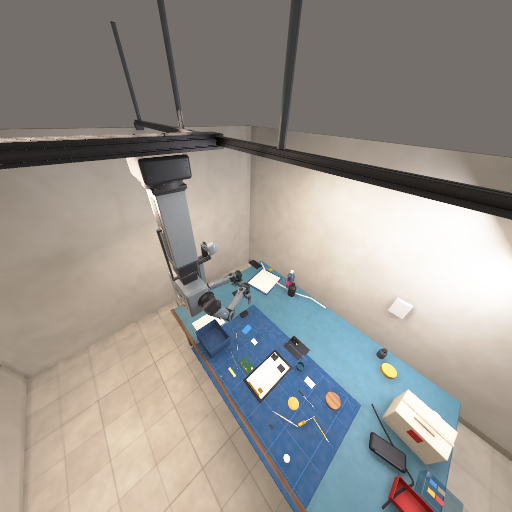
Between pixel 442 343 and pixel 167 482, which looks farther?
pixel 442 343

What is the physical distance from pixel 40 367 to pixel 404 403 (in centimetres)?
373.3

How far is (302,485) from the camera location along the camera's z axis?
116.8 centimetres

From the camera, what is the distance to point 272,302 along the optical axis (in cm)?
228.5

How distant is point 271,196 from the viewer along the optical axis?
2.815 metres

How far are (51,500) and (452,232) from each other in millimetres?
3894

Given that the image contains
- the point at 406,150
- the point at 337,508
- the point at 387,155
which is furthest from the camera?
the point at 387,155

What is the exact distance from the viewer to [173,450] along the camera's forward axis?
5.856 feet

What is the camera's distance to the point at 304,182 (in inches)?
91.03

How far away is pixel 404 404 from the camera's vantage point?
1341mm

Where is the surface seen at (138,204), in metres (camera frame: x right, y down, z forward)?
(-1.316, -0.577, 2.114)

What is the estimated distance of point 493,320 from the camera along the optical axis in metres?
1.523

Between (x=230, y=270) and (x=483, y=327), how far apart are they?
10.759 feet

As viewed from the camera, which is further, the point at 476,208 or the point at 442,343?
the point at 442,343

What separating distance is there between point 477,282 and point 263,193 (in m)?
2.470

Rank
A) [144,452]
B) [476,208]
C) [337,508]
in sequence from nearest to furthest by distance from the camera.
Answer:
[476,208], [337,508], [144,452]

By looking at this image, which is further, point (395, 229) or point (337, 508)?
point (395, 229)

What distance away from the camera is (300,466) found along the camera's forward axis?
123.1 cm

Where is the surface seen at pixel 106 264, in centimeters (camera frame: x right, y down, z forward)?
(-173.2, 9.8, 218.7)

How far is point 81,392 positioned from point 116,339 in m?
0.619

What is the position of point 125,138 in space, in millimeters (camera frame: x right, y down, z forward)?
(-512, -461, 741)

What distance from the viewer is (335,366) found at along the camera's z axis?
173.3 centimetres

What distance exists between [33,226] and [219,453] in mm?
2659
